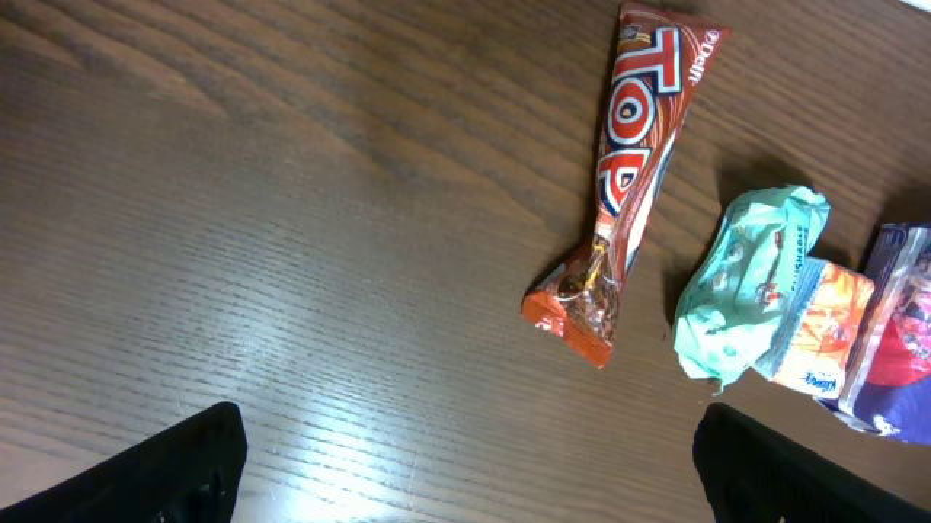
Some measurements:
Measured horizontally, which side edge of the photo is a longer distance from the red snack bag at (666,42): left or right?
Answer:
left
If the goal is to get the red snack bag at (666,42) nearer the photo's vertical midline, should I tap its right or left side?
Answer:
right
